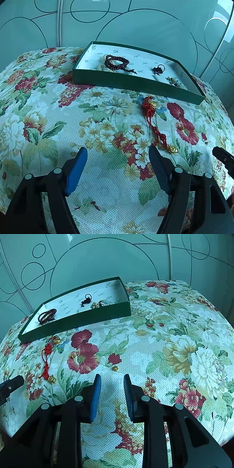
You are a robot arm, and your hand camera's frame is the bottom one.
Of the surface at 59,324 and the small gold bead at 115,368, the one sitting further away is the surface at 59,324.
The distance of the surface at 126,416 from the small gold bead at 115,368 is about 7 centimeters.
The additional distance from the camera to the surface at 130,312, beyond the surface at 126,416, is 10 centimeters.
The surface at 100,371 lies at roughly 16 centimeters from the camera.
